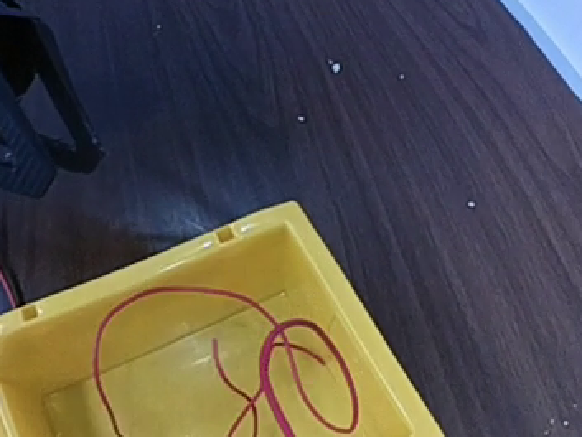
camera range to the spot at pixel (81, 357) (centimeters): 24
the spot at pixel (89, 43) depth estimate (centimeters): 40
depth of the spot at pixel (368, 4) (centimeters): 43
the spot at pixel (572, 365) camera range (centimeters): 28
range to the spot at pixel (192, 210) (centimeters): 33
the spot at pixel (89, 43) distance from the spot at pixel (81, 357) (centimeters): 26
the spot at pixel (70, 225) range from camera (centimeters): 32
